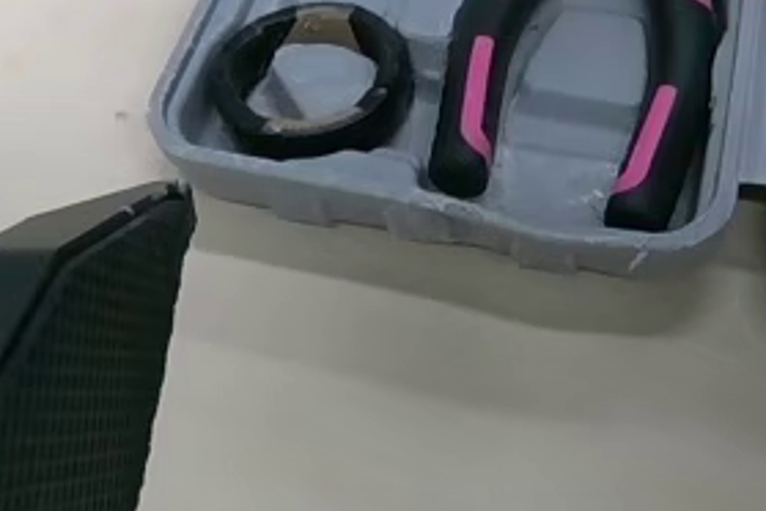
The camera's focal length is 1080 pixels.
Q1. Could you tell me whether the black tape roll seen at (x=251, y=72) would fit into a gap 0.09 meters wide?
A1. yes

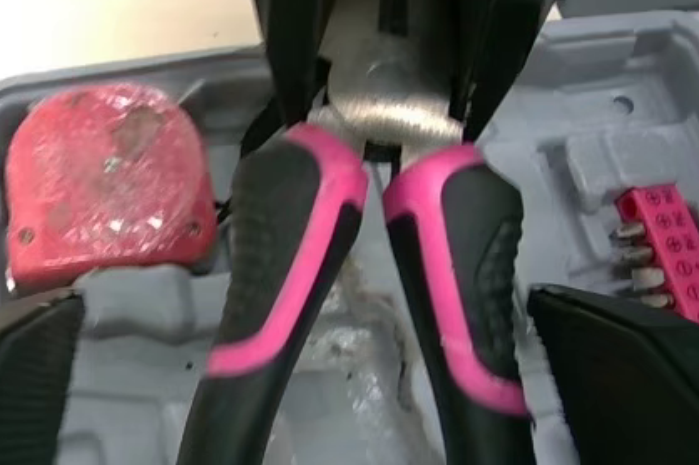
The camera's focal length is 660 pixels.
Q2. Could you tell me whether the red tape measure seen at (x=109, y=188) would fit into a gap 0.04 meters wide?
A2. no

